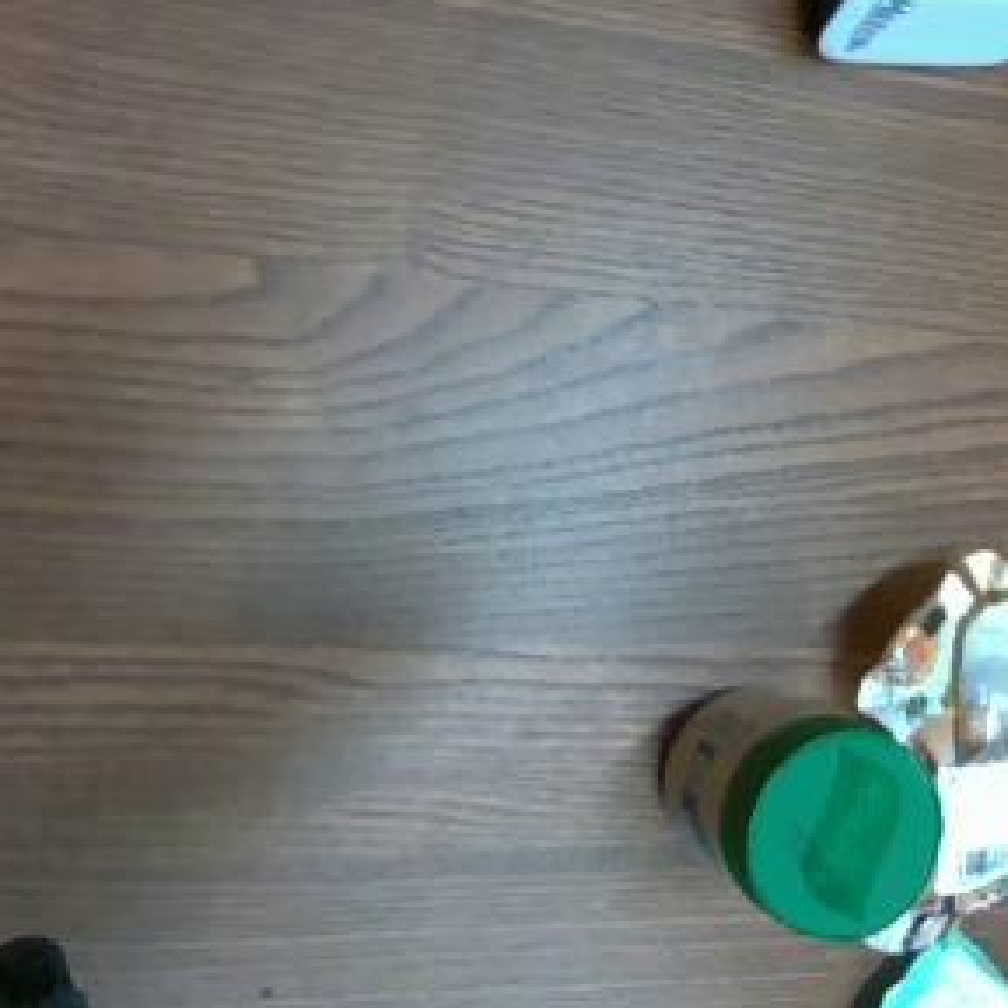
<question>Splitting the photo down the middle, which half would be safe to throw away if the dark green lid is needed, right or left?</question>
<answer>Left.</answer>
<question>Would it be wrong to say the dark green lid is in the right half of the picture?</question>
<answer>No.</answer>
